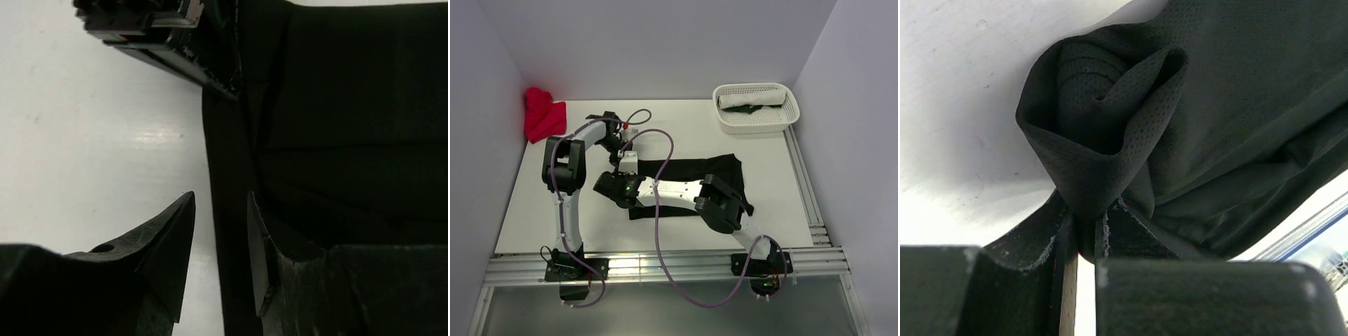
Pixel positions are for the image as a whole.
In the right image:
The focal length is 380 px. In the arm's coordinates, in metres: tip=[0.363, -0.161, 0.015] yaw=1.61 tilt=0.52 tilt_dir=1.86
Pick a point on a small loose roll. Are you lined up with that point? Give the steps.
Small loose roll: at (1099, 96)
Spot straight below the gripper: (1087, 176)
Offset right in the image ≈ -0.001 m
Offset up in the image ≈ 0.049 m
Image right, in the arm's axes = (cos(yaw), sin(yaw)) = (cos(1.61), sin(1.61)) = (-0.039, 0.999)
Image up, in the arm's axes = (-sin(yaw), cos(yaw)) = (-0.999, -0.039)
Move = offset right × image right + offset up × image up = -0.001 × (-0.039, 0.999) + 0.049 × (-0.999, -0.039) = (-0.049, -0.003) m
Goal = tip + move = (0.363, -0.161) + (-0.049, -0.003) = (0.314, -0.164) m
Length of the move = √((-0.049)² + (-0.003)²) = 0.049 m
Lined up (within 0.02 m)? 0.049 ≥ 0.02, so no
